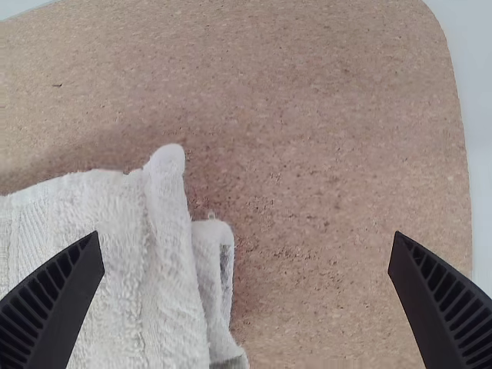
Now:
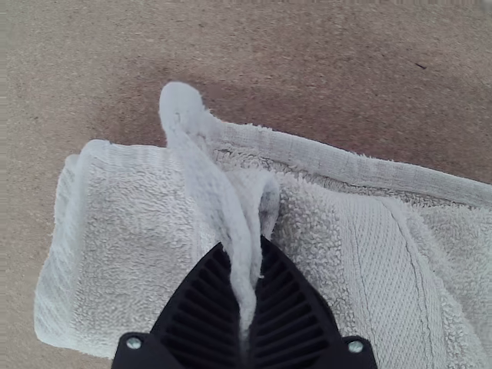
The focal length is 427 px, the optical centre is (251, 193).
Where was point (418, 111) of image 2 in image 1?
[53, 129]
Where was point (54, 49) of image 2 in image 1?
out of view
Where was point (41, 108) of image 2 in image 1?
out of view
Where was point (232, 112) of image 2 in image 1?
out of view
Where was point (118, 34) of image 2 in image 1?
out of view
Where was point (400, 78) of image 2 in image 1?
[39, 106]
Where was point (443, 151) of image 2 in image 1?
[77, 161]
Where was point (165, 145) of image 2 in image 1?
out of view
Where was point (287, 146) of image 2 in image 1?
out of view
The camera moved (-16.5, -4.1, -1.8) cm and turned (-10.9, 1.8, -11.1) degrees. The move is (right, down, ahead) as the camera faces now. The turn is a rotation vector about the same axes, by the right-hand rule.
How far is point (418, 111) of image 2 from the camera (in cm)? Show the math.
Same point in image 1: (53, 129)
Lens distortion: too large to triangulate
Depth ≈ 18.1 cm
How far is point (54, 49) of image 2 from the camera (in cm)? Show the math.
Same point in image 1: out of view, so can't triangulate
Depth ≈ 18.9 cm
